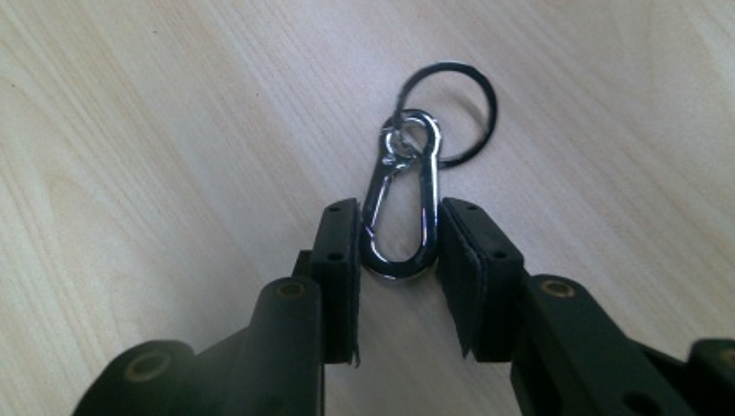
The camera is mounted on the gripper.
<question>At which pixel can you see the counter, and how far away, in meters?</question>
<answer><156, 130>, 0.118 m</answer>
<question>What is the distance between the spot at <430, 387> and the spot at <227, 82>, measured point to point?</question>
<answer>0.112 m</answer>
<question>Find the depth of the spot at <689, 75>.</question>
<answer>0.115 m</answer>
